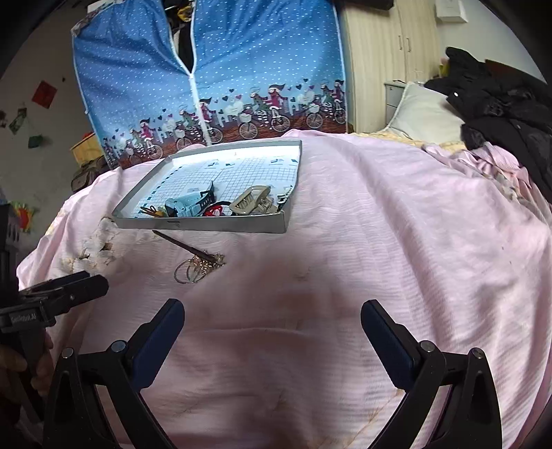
Who's farther from the camera here, the surface at (x=433, y=211) or the surface at (x=410, y=106)? Answer in JSON.

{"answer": "surface at (x=410, y=106)"}

Estimate depth: the surface at (x=236, y=100). Use cm. Answer in JSON.

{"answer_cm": 86}

Relative to the camera, is the surface at (x=436, y=170) farther off than the surface at (x=270, y=108)? Answer in JSON.

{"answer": false}

how far away is the surface at (x=270, y=108) from the surface at (x=410, y=106)
Use cm. Answer in JSON.

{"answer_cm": 65}

The surface at (x=313, y=89) — depth (cm)? Answer in JSON.

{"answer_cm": 85}

What's the z-distance of the surface at (x=349, y=74) from the camera (cm)? Answer in JSON.

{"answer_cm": 83}

The surface at (x=313, y=89) and the surface at (x=236, y=100): distance (cm)? Answer in JSON.

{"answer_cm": 39}

